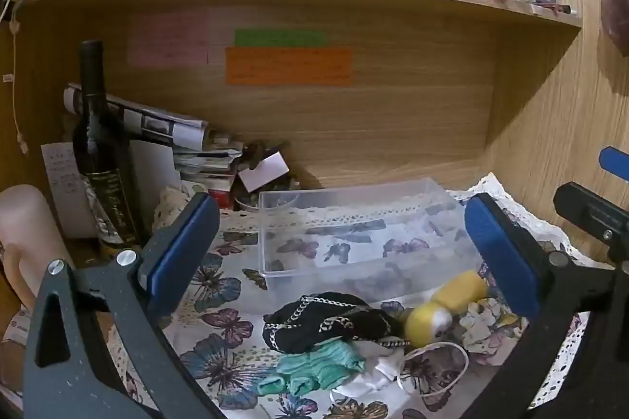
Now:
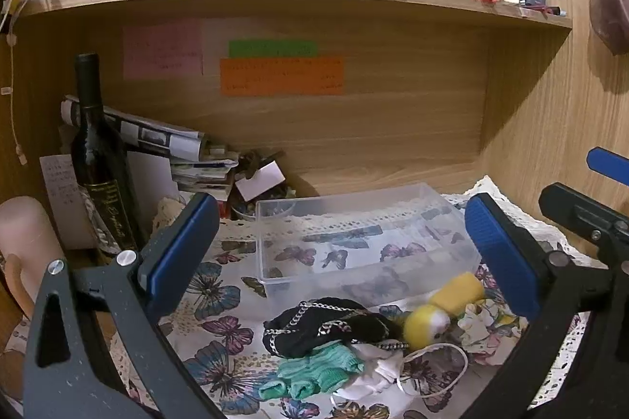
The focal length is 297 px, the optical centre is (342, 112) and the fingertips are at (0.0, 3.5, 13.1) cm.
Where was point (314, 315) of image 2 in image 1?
[316, 310]
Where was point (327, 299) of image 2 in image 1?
[329, 294]
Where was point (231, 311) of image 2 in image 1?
[231, 303]
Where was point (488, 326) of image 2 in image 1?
[490, 326]
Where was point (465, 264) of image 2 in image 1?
[468, 262]
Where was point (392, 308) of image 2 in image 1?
[394, 304]
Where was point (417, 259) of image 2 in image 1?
[421, 255]
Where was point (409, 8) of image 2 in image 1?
[419, 1]
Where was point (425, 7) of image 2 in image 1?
[436, 0]
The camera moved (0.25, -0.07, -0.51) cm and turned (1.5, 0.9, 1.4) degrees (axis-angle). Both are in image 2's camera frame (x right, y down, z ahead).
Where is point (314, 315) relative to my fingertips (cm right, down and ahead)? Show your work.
In image 1: (316, 310)
Lens distortion: too large to triangulate
Depth ~ 21.1 cm
Right of the camera ~ -2.4 cm
Down from the camera ~ 17.4 cm
Offset = (right, down, depth) - fingertips = (-2.4, 17.4, 21.1) - (0.0, 3.5, 13.1) = (-2.4, 13.9, 8.0) cm
Between the fingers? no
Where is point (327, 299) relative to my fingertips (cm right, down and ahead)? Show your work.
In image 1: (329, 294)
Lens distortion: too large to triangulate
Depth ~ 24.3 cm
Right of the camera ~ -1.4 cm
Down from the camera ~ 18.0 cm
Offset = (right, down, depth) - fingertips = (-1.4, 18.0, 24.3) - (0.0, 3.5, 13.1) = (-1.4, 14.5, 11.2) cm
Between the fingers? no
